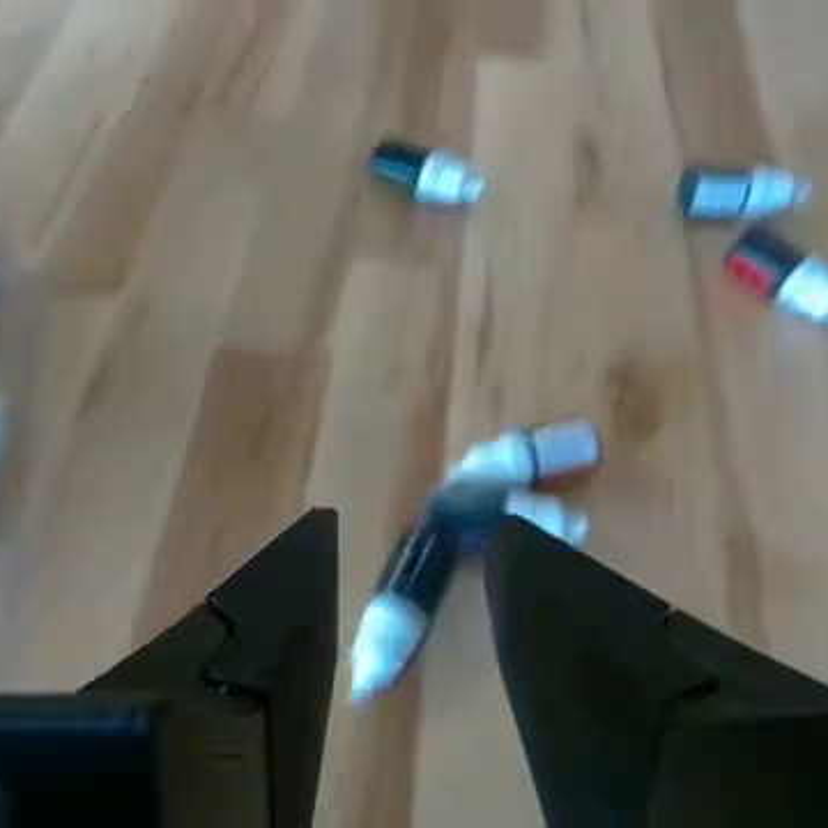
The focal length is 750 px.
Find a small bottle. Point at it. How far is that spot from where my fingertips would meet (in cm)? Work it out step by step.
Where the fingertips would meet: at (426, 550), depth: about 11.0 cm
Small bottle: at (773, 267), depth: about 27.7 cm
Forward = object depth - fingertip depth = 27.7 - 11.0 = 16.7 cm
Right of the fingertips: about 14.6 cm
Down from the fingertips: about -7.6 cm
Distance = sqrt(forward^2 + right^2 + down^2) = sqrt(16.7^2 + 14.6^2 + (-7.6)^2) = 23.4 cm
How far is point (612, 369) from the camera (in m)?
0.272
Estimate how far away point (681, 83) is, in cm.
36.0
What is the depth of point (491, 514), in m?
0.227
